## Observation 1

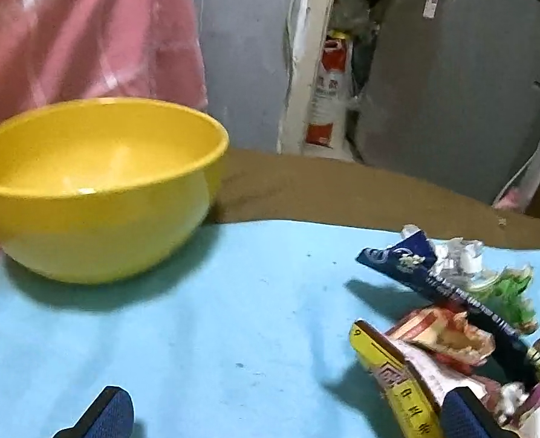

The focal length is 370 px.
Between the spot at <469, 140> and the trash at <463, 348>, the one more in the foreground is the trash at <463, 348>.
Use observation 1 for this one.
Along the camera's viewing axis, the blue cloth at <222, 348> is 0.152 meters out.
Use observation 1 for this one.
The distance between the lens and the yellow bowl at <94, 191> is 0.122 meters.
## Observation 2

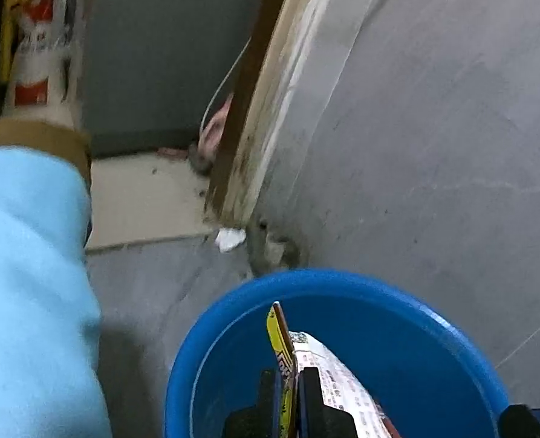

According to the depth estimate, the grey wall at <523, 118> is 0.412 meters from the camera.
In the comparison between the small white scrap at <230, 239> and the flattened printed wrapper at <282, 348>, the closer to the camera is the flattened printed wrapper.
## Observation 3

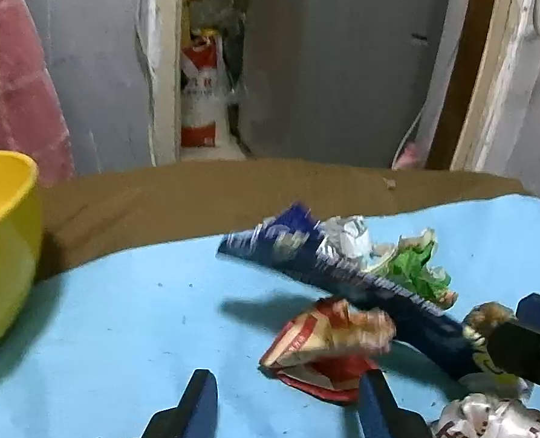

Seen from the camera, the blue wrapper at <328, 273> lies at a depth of 0.137 meters.
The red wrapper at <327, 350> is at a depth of 0.125 meters.
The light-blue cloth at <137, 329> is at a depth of 0.145 meters.
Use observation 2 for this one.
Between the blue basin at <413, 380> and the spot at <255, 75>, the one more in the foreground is the blue basin at <413, 380>.
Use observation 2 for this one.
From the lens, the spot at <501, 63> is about 0.429 meters away.
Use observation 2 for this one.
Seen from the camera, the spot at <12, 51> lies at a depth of 1.073 meters.
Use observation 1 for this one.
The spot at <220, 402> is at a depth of 0.131 meters.
